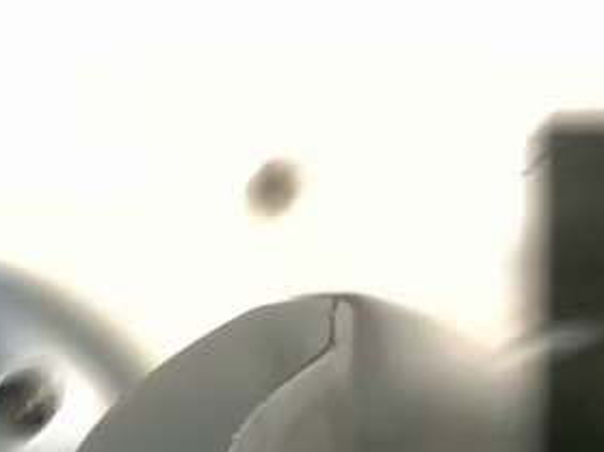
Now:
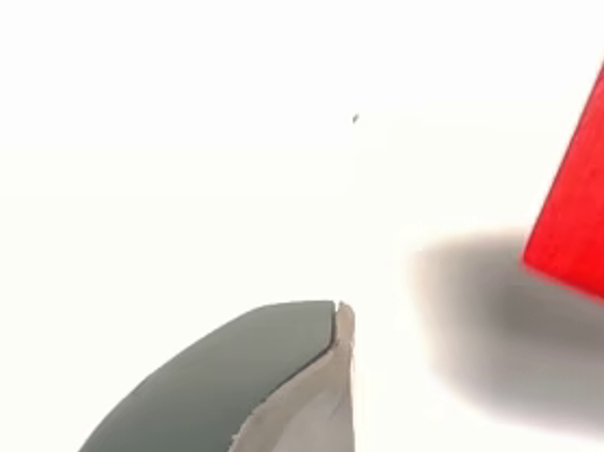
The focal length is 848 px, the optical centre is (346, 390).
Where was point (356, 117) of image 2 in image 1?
out of view
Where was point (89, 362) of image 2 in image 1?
out of view
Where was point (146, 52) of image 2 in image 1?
out of view
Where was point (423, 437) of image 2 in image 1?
out of view
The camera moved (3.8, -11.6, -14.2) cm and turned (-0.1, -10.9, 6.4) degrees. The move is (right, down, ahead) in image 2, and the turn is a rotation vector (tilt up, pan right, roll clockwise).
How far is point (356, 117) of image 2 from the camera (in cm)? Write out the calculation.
Match in image 1: out of view, so can't triangulate
Estimated depth: about 18.1 cm
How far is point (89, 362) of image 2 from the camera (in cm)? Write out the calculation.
Match in image 1: out of view, so can't triangulate
Estimated depth: about 24.7 cm
